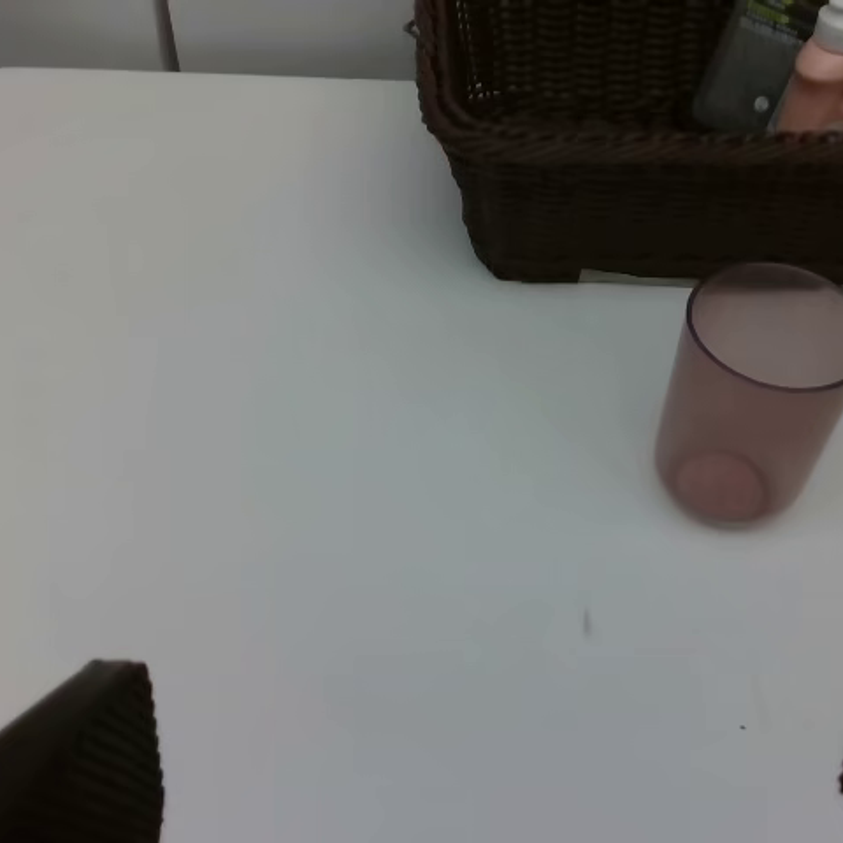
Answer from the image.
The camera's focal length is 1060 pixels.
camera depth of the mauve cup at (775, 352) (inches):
16.7
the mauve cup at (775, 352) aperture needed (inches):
2.5
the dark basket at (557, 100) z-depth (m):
0.634
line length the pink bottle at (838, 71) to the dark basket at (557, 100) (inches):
7.3
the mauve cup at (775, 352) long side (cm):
10.4
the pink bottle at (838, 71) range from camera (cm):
49.3
